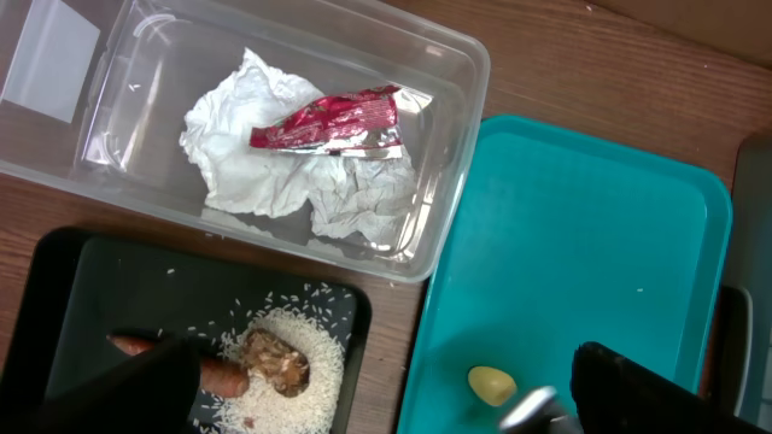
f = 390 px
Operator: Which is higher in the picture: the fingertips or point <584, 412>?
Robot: The fingertips
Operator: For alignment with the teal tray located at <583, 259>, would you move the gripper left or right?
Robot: Right
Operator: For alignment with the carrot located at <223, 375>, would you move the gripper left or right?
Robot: Left
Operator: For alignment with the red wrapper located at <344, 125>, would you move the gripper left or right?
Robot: Left
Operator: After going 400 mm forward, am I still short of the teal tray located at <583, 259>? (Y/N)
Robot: N
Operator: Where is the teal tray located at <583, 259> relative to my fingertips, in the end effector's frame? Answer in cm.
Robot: 20 cm right; 14 cm down; 27 cm forward
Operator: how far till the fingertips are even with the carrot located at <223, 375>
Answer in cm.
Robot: 17 cm
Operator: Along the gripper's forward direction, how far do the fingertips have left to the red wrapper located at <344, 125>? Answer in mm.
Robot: 255 mm
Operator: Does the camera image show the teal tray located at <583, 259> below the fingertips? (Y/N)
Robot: N
